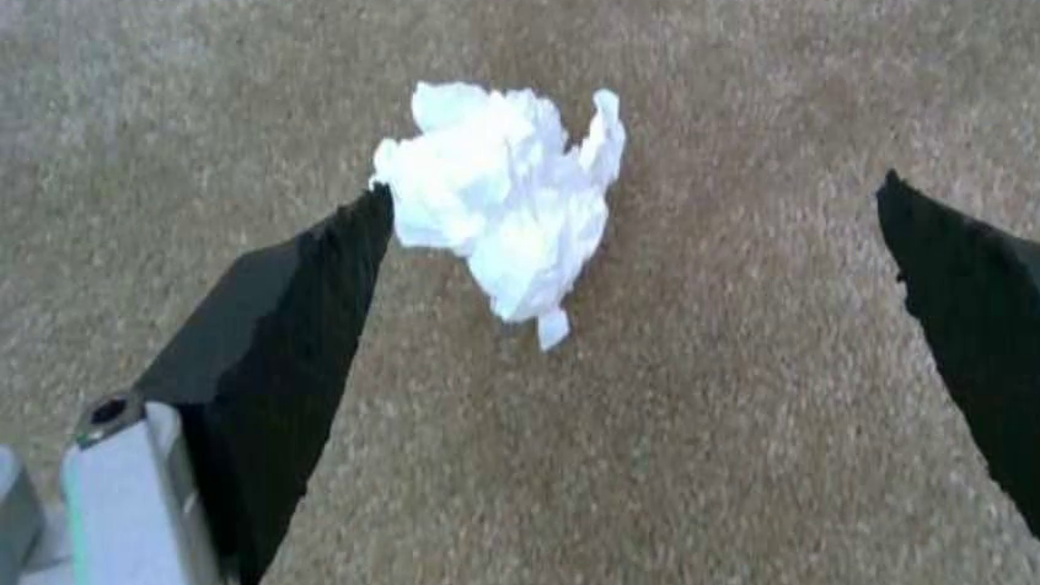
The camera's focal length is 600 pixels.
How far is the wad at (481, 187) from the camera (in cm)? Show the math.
True size ≈ 6.6 cm
Opposite edges: (375, 150), (605, 230)
Size in pixels = sqrt((605 - 375)^2 + (230 - 150)^2) = 244 px
Depth = focal length * true size / size in pixels = 600 * 6.6 / 244 = 16.2 cm
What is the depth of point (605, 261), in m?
0.200
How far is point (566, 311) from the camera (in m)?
0.194
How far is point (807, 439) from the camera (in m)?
0.178
